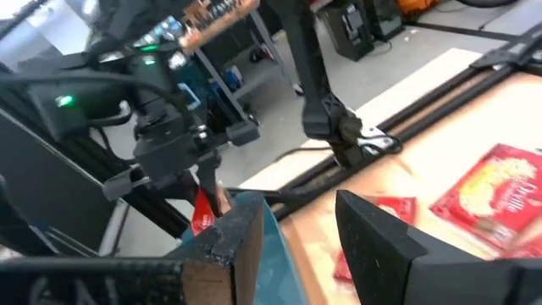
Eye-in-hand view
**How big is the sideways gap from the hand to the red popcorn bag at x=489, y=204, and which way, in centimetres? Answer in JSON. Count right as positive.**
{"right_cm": 29.4}

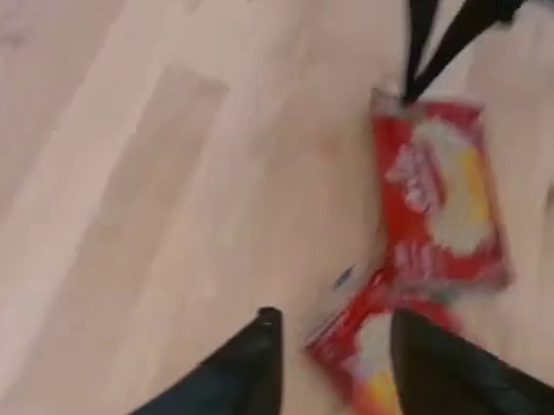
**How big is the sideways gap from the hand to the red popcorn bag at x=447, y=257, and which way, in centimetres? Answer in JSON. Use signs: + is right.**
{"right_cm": 9.7}

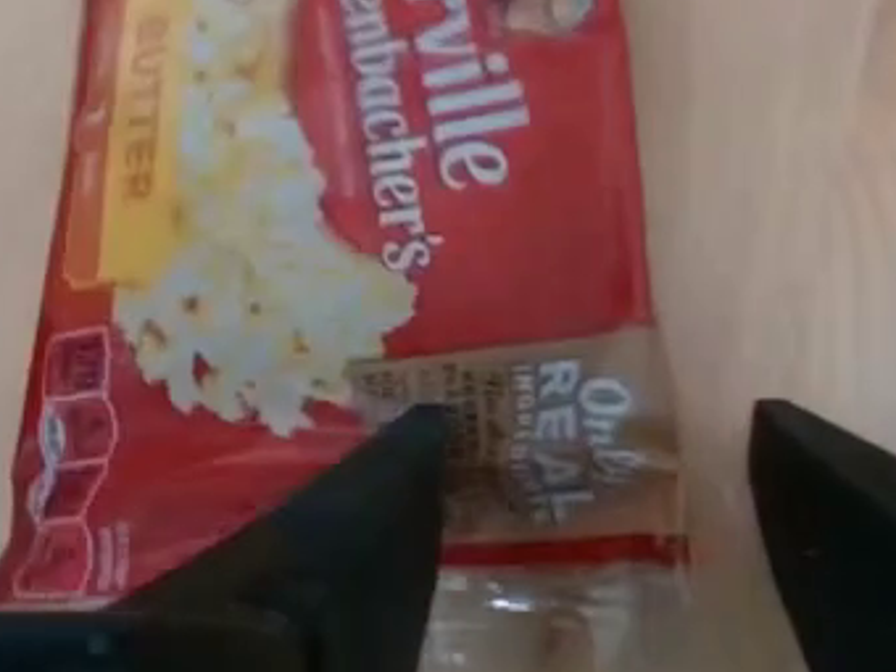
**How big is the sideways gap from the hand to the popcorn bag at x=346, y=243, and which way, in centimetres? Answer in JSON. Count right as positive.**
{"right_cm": -3.5}

